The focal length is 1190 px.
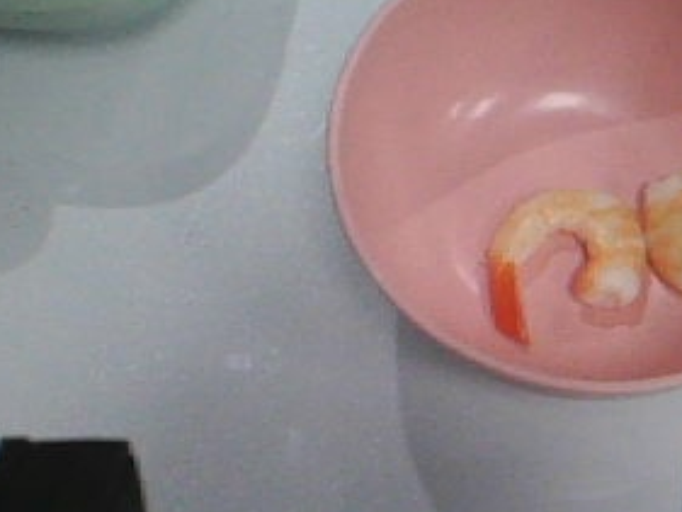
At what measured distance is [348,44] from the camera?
38.9cm

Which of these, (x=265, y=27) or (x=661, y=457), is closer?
(x=661, y=457)

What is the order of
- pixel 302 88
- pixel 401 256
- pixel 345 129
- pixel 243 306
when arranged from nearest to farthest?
pixel 345 129
pixel 401 256
pixel 243 306
pixel 302 88

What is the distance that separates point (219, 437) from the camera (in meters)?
0.34

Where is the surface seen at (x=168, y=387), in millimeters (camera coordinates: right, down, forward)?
(-50, 38, 349)

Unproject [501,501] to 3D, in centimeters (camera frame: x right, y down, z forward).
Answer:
(4.4, 6.7, 32.8)

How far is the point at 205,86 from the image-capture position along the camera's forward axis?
0.39 m

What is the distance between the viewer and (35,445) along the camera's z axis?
4.18 inches

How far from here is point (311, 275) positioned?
0.36 metres

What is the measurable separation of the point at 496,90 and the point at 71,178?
0.14 m

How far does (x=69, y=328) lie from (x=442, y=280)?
11.2 cm

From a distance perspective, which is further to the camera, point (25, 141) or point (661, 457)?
point (25, 141)

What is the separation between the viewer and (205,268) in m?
0.36

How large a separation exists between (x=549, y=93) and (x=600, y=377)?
0.09 meters

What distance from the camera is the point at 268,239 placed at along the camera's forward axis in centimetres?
36.4

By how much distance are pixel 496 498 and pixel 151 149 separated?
0.499 feet

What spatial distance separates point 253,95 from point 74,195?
6.4 centimetres

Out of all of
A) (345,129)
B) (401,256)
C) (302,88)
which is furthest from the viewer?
(302,88)

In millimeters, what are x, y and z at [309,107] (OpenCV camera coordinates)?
(-10, -47, 381)

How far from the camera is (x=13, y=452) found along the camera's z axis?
10.7 centimetres

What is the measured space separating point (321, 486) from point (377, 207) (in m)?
0.08

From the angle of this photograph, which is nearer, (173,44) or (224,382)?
(224,382)

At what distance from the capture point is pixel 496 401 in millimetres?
339
